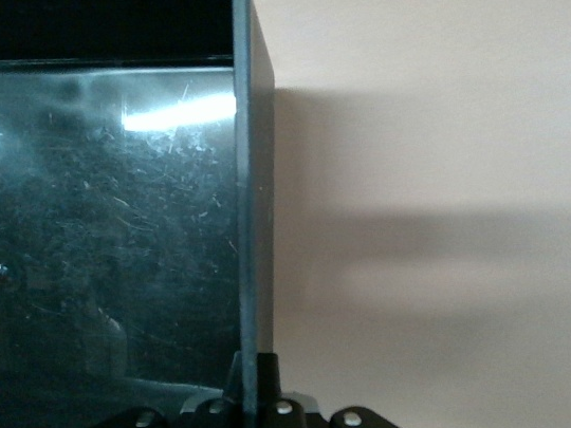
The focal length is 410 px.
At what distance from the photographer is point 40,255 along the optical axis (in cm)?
21.5

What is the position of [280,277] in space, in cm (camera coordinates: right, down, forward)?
(-0.3, 4.1, 26.4)

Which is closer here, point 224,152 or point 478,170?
point 224,152

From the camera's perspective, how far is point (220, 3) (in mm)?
133

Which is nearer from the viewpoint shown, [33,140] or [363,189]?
[33,140]

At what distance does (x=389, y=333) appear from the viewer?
0.850ft

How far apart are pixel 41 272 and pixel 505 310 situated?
0.269 meters

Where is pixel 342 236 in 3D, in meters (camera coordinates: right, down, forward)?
(0.035, 0.014, 0.256)

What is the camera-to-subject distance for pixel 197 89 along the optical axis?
196 mm

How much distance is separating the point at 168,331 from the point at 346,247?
116mm

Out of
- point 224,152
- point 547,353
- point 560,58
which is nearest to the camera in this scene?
point 224,152

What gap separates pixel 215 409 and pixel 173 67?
0.153m

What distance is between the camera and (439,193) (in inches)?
9.64

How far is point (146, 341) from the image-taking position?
8.48 inches

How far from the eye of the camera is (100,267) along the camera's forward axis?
0.699 feet

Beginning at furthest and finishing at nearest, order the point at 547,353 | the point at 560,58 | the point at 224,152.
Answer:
the point at 547,353 > the point at 560,58 > the point at 224,152

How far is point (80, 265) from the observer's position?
21.4cm

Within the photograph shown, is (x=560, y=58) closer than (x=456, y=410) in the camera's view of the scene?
Yes

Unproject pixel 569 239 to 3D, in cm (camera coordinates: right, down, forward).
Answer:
(16.8, 1.5, 23.9)

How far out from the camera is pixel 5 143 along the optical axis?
209 millimetres

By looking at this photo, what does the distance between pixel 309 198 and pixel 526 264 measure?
0.449ft

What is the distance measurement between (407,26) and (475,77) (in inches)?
1.90

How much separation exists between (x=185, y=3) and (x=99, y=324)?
16.6cm
